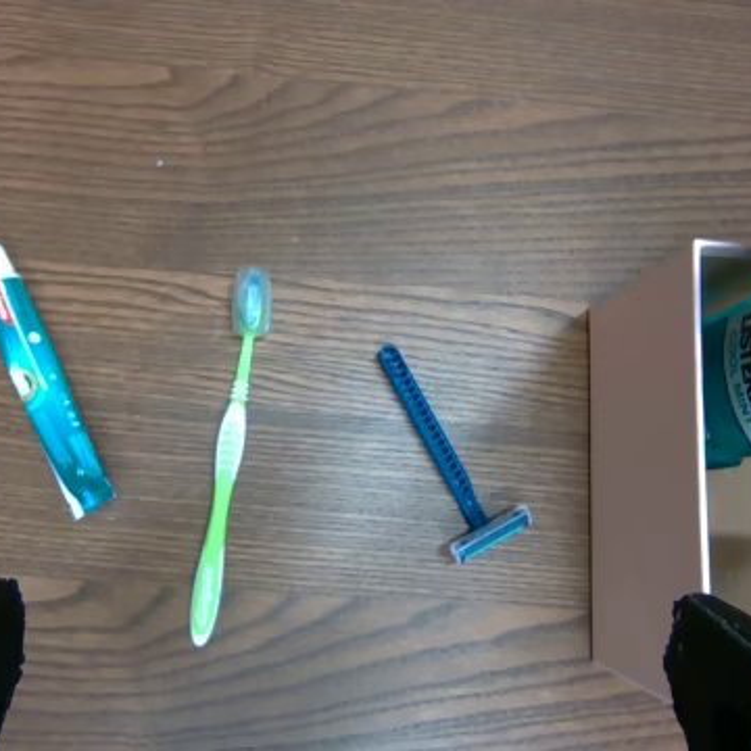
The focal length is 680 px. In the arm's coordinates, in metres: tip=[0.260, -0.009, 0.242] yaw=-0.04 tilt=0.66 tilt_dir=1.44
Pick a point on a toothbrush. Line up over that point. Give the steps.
Toothbrush: pixel (253, 280)
Spot straight below the gripper: (300, 544)
Error right in the image ≈ -0.027 m
Error up in the image ≈ 0.129 m
Image right, in the arm's axes = (cos(yaw), sin(yaw)) = (cos(-0.04), sin(-0.04)) = (0.999, -0.040)
Image up, in the arm's axes = (-sin(yaw), cos(yaw)) = (0.040, 0.999)
Move = error right × image right + error up × image up = -0.027 × (0.999, -0.040) + 0.129 × (0.040, 0.999) = (-0.022, 0.130) m
Target = tip + move = (0.260, -0.009) + (-0.022, 0.130) = (0.238, 0.121) m
Distance to move = √((-0.022)² + 0.130²) = 0.132 m
Already lined up (within 0.02 m)? 0.132 ≥ 0.02, so no
